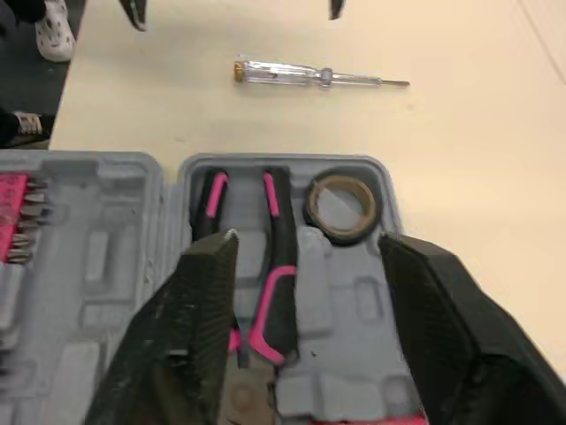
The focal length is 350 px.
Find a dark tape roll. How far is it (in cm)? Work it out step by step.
Pixel: (331, 181)
Edge pixels: (311, 184), (372, 231)
Size in the image = sqrt((372 - 311)^2 + (231 - 184)^2) = 77 px
Actual size: about 4.3 cm
Depth = focal length * actual size / size in the image = 350 * 4.3 / 77 = 19.5 cm
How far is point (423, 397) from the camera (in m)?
0.07
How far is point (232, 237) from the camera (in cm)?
10.1
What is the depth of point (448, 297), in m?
0.06
